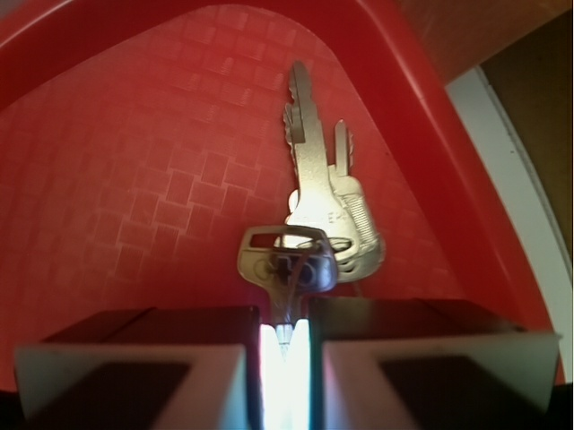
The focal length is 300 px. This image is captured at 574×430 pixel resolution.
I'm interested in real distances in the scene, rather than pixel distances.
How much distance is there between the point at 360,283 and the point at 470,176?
4.7cm

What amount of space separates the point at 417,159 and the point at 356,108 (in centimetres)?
2.6

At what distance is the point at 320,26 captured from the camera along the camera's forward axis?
0.094 metres

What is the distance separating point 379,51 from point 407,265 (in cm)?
6.9

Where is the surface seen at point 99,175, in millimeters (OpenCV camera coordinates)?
(-51, -13, 85)

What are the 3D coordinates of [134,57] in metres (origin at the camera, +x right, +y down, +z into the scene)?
(-0.043, -0.050, 0.088)

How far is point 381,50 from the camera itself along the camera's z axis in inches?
3.39

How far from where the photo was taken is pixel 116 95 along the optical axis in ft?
0.284

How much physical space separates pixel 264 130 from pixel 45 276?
0.078 m

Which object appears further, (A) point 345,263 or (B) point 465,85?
(B) point 465,85

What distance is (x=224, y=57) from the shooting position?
92mm

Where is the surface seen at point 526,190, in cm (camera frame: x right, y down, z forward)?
(10.5, -1.2, 11.4)

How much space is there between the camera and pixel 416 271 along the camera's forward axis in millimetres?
99

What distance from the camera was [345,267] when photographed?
88mm

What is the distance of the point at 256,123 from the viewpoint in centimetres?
9.3

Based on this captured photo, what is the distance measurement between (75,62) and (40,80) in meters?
0.012

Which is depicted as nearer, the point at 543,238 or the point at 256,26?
the point at 256,26

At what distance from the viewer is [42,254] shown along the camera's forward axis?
3.20 inches

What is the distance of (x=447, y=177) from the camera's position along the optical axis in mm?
89

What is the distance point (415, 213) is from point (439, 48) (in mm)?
51

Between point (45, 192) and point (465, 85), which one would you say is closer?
point (45, 192)
